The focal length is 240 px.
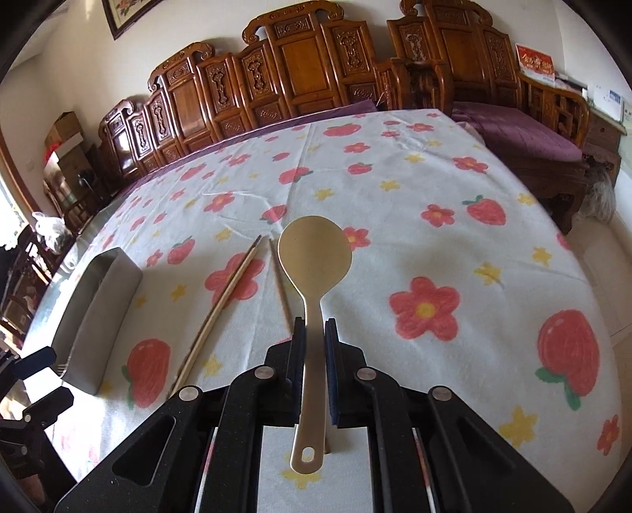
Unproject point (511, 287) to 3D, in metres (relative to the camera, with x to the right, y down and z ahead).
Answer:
(0.161, 0.017, 0.151)

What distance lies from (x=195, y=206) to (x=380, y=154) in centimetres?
32.1

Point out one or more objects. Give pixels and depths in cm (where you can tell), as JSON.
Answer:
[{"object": "tray", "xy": [99, 312]}, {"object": "chopsticks", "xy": [217, 310], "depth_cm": 21.0}, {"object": "pale spoon", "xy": [315, 253], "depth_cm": 15.0}]

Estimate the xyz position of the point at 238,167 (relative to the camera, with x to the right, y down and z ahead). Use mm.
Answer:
(-153, -200, 445)

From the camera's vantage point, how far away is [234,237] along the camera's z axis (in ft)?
0.931

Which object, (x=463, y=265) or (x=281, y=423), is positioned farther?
(x=463, y=265)

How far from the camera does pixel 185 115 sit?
1.082m

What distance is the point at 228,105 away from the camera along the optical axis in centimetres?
103.8

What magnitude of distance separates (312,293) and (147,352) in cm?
20.1

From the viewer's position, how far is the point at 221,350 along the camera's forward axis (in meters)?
0.185

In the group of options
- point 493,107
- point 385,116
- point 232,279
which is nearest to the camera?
point 232,279

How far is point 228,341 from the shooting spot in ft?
0.622

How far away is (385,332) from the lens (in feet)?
0.534

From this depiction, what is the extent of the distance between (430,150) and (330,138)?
19.7 cm

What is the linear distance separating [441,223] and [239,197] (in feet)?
0.931

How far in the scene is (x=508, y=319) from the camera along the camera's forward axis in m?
0.137

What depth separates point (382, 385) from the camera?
72 millimetres

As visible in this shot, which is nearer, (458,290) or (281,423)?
(281,423)
